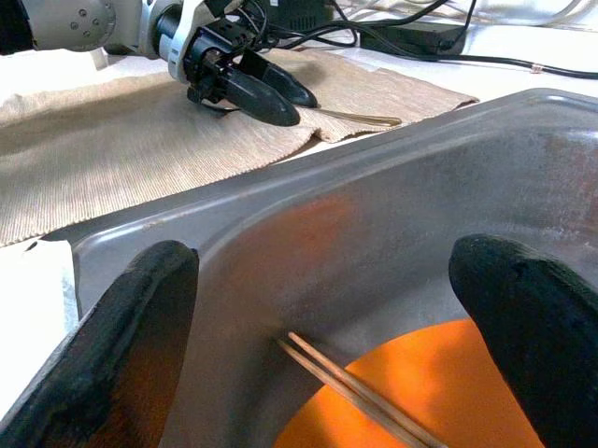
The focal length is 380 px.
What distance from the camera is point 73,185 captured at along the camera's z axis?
24.7 cm

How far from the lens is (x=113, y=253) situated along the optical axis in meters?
0.184

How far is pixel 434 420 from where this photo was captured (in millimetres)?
211

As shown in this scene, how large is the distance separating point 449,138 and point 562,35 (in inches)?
8.48

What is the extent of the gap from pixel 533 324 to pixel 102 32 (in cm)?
36.3

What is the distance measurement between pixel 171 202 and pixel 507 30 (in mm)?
419

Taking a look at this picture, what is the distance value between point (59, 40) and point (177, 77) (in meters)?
0.091

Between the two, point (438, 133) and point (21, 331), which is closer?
point (21, 331)

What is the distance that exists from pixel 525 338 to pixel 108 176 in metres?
0.255

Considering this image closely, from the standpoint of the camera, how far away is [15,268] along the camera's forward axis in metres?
0.175

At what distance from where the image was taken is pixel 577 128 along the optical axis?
0.284m

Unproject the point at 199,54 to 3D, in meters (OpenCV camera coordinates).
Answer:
(-0.079, -0.131, 0.307)

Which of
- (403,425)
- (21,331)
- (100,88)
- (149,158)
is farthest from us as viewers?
(100,88)

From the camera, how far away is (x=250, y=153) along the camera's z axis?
270 mm

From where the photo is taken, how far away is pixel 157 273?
0.251ft

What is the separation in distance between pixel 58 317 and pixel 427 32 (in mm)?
467

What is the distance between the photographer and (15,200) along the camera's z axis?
235mm

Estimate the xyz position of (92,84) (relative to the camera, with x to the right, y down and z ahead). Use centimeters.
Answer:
(-24.7, -15.8, 45.6)

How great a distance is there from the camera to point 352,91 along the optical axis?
0.377 m

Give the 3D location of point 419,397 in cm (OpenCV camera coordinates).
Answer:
(7.4, 11.1, 22.4)

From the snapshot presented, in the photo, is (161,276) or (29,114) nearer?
(161,276)

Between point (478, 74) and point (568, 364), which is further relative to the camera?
point (478, 74)

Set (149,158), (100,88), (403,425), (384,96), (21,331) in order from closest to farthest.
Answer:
(21,331)
(403,425)
(149,158)
(384,96)
(100,88)
